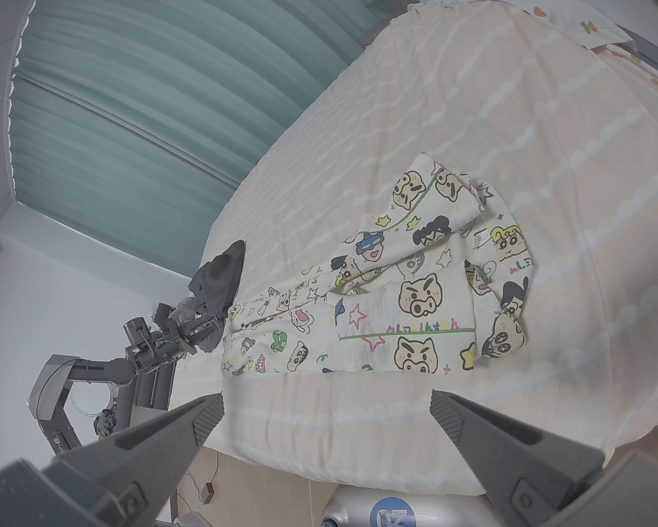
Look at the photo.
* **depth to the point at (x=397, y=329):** 21.9 centimetres
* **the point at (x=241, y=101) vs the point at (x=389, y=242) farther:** The point at (x=241, y=101)
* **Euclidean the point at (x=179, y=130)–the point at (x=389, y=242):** 183.7 centimetres
